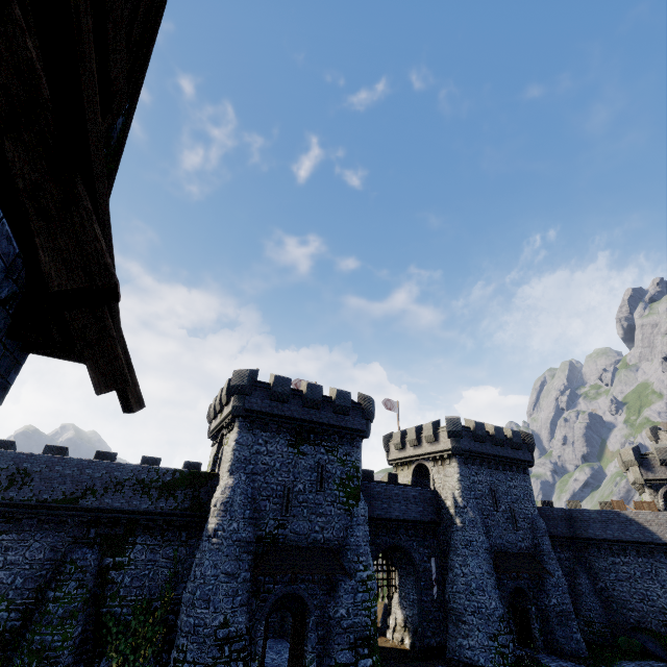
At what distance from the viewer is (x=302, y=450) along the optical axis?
23.8 metres

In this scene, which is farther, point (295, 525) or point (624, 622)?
point (624, 622)

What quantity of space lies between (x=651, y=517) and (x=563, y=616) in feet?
43.9

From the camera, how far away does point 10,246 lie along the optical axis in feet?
7.91

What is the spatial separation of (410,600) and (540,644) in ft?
33.7

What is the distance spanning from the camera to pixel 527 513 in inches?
1234

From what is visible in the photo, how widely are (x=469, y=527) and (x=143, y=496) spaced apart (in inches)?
970

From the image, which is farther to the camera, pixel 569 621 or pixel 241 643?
pixel 569 621

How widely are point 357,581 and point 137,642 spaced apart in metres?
12.8

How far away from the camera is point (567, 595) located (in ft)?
92.8

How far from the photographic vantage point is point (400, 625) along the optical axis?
27.3m

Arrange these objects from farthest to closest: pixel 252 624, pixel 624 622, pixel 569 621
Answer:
1. pixel 624 622
2. pixel 569 621
3. pixel 252 624

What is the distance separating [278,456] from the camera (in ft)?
75.0

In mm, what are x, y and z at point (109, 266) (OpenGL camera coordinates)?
(-813, 244, -1213)

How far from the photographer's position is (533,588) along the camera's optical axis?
92.3ft

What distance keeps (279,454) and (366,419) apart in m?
7.48

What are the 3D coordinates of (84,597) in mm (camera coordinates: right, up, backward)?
(-13020, -13839, -17469)

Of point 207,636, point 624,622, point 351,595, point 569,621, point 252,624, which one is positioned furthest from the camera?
point 624,622

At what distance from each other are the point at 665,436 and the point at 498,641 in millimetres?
46967

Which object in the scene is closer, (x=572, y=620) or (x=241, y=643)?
(x=241, y=643)

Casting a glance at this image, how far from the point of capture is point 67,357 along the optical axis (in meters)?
3.01

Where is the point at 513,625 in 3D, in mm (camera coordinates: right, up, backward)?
(15195, -24708, -28188)

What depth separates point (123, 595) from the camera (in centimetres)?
1883
